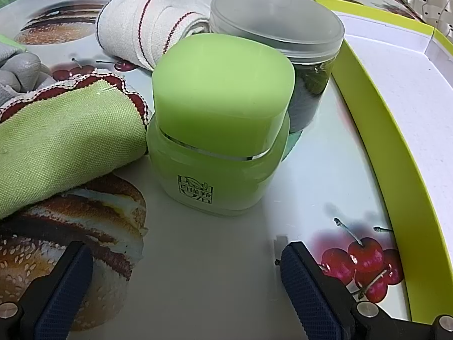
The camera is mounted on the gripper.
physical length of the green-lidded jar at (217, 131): 7.0 cm
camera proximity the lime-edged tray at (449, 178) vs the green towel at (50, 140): The green towel
